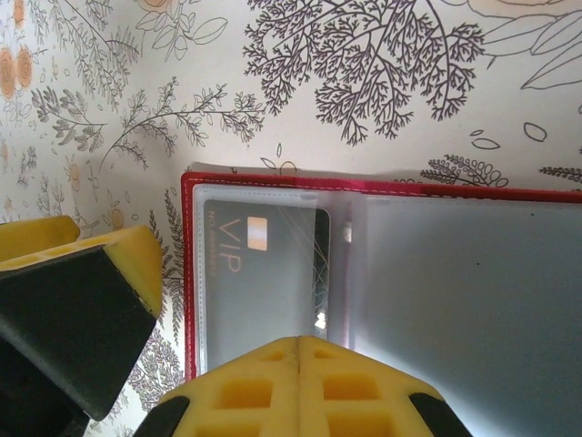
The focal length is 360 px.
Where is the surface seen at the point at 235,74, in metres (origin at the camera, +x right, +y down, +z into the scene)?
(-0.022, -0.054, 0.134)

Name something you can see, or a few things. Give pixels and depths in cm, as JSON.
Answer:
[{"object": "red card holder", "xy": [455, 273], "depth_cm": 9.3}]

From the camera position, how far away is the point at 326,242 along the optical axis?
11.6 centimetres

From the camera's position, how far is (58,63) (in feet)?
0.738

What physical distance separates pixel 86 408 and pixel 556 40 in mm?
165

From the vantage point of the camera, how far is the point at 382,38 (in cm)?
9.9

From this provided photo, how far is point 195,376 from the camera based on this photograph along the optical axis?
0.168 m

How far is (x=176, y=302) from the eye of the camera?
17.4 cm

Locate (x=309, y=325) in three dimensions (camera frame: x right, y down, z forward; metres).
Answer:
(0.005, 0.037, 0.122)

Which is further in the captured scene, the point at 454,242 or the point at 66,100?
the point at 66,100

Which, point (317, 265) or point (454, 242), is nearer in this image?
point (454, 242)

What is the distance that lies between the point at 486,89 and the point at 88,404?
148mm

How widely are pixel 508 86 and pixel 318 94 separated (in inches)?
2.10

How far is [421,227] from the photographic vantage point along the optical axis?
0.097 meters

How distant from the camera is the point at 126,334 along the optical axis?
0.124 meters

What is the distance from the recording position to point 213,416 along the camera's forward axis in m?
0.058

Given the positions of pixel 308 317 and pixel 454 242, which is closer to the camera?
pixel 454 242
